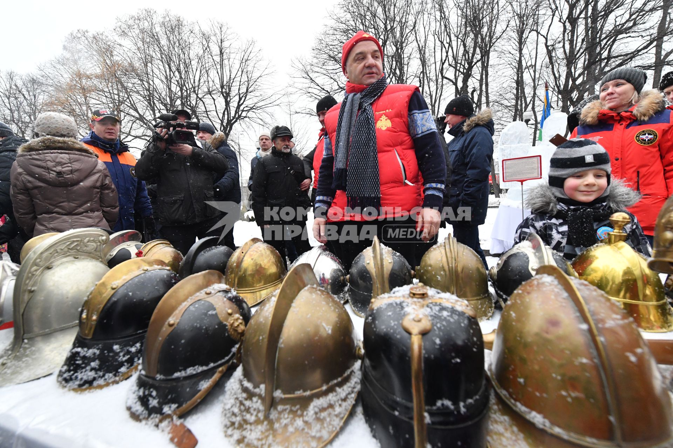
Hey, which is nearer the camera, the silver metal helmet at pixel (326,271) or the gray knit hat with pompom at pixel (54,125)? the silver metal helmet
Now find how far the red knit hat at pixel (353,43) is from the video camera at pixel (177,130). Use metres. Round it. approx. 1.2 m
what depth is the red knit hat at pixel (353,43) at
Use metres. Round it. approx. 1.4 m
distance from camera to the video camera in metres? Round it. approx. 2.1 m
